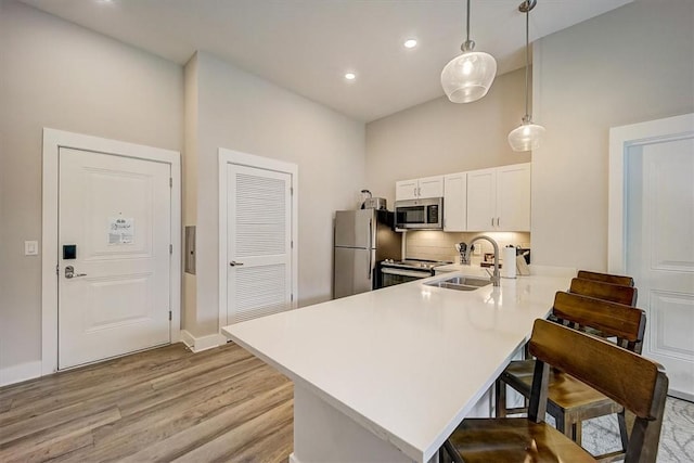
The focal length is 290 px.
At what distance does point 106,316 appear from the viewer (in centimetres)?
286

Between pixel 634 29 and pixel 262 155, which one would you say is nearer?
pixel 634 29

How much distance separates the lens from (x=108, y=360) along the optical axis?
2832mm

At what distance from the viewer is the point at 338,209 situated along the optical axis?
15.1 feet

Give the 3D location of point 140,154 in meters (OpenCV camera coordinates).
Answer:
(-2.16, -0.80, 3.03)

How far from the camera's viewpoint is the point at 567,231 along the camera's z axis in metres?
2.76

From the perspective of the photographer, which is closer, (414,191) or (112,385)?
(112,385)

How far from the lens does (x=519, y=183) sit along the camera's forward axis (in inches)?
123

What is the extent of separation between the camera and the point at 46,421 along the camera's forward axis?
6.35 ft

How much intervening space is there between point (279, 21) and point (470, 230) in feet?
9.70

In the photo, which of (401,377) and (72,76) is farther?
(72,76)

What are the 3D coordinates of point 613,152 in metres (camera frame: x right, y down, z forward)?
(2.29, -0.68, 2.50)

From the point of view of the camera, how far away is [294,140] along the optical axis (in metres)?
3.96

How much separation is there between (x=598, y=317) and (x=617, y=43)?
2.65 meters

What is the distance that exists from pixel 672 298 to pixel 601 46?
2.25 metres

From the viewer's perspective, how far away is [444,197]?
373 centimetres

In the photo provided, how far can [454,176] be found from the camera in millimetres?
3629

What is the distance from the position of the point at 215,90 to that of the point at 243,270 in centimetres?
204

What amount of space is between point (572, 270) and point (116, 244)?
4.46m

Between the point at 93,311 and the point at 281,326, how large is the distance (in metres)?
2.62

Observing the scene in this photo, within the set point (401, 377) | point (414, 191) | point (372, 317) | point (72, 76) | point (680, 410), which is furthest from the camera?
point (414, 191)

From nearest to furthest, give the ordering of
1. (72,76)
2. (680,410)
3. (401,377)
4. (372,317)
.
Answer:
(401,377) < (372,317) < (680,410) < (72,76)

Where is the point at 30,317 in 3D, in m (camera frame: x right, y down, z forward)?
(-2.69, 0.73, 2.47)
